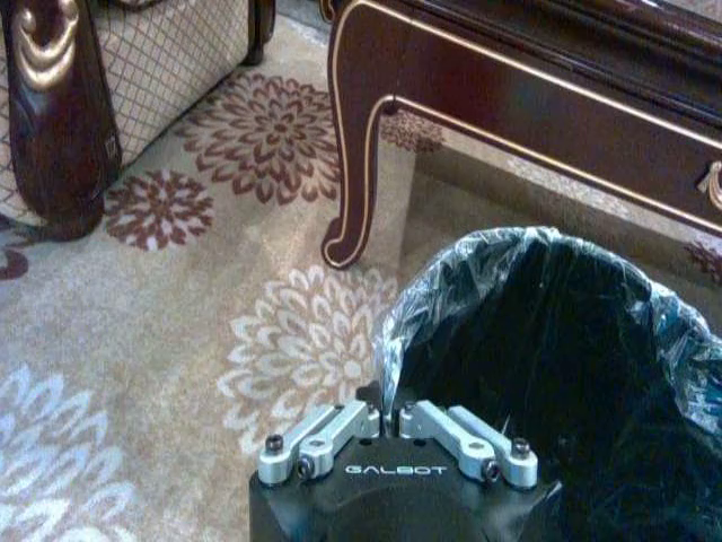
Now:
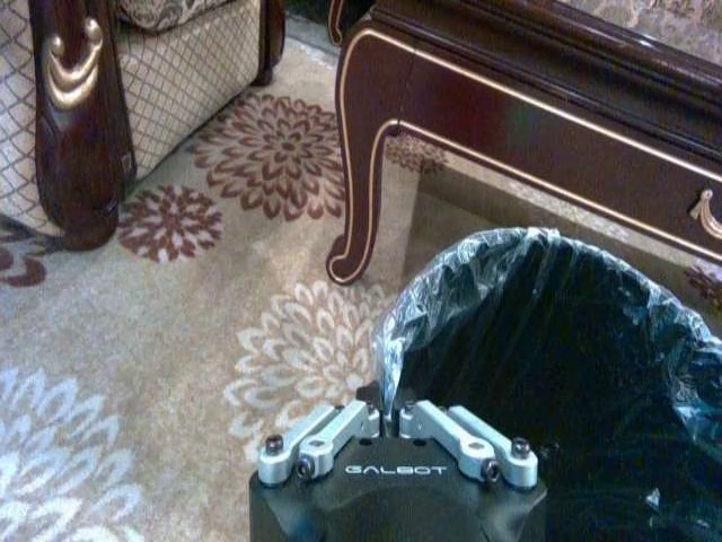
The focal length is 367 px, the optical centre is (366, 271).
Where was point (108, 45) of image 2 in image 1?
[86, 21]
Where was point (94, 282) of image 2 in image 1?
[79, 274]
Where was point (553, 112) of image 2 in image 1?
[556, 83]
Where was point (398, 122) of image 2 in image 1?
[394, 98]
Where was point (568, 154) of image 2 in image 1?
[571, 127]
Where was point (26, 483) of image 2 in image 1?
[11, 485]
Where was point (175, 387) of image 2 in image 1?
[166, 380]
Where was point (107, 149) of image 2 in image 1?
[89, 133]
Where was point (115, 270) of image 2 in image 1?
[102, 260]
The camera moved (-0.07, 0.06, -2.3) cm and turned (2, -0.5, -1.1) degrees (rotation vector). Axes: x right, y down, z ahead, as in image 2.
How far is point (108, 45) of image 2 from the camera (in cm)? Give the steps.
Match in image 1: (86, 21)
Lens distortion: small, but non-square pixels can throw off triangulation
Depth by eye ≈ 62.7 cm
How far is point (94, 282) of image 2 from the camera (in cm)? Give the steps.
Match in image 1: (79, 274)
Lens distortion: small
Corrected for the turn = (79, 274) rotated by (-2, 0.5, 1.1) degrees = (84, 281)
Disparity in x = 84 - 94 = -10 px
Pixels from centre = 84 - 366 = -282 px
Depth = (focal length × move right - pixels from centre × move ahead) / disparity = (367 × (-0.07) - (-282) × (-2.3)) / (-10) = (-25.69 - 648.6) / (-10) = -674.29 / (-10) = 67.4 cm
